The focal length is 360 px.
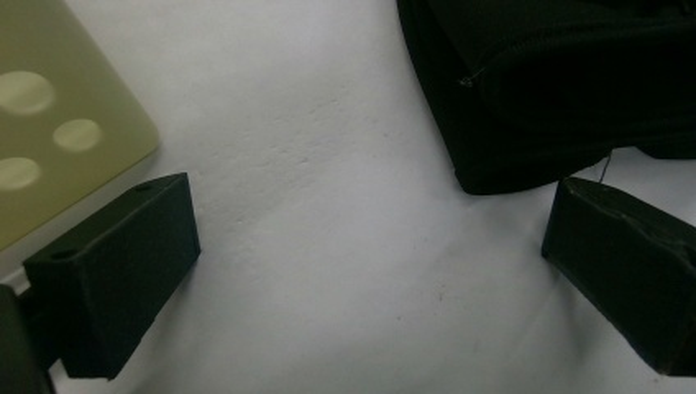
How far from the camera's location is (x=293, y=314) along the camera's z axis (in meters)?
0.09

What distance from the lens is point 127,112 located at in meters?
0.09

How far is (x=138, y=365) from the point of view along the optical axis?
83mm

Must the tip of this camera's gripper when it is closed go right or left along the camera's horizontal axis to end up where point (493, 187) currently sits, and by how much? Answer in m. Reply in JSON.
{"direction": "right", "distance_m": 0.031}

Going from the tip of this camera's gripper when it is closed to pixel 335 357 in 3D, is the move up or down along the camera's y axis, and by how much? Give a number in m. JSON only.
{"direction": "down", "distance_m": 0.036}

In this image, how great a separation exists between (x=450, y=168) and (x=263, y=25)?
0.08 metres

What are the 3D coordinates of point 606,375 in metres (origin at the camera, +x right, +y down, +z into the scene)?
(0.063, 0.043, 0.086)

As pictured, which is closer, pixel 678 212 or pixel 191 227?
pixel 191 227

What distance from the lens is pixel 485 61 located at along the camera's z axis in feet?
0.26

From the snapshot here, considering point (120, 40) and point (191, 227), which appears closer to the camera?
point (191, 227)

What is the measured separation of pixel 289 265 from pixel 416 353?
39 mm

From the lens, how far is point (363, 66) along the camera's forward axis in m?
0.12

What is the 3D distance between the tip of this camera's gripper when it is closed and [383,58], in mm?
52

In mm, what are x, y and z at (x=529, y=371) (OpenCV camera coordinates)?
(44, 42, 86)

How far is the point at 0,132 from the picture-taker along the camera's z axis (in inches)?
2.83

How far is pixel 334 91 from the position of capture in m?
0.12

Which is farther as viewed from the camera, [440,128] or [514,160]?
[440,128]

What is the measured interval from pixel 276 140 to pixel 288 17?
0.05m

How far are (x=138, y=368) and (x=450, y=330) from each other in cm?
7.5

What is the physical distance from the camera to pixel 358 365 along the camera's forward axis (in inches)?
3.35

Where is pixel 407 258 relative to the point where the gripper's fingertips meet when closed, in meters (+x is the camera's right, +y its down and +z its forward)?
(0.006, 0.015, -0.015)

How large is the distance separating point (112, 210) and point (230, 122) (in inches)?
2.08

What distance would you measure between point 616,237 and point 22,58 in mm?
115

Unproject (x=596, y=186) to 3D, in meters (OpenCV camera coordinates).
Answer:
(0.055, -0.002, 0.078)

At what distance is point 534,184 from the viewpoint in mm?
99
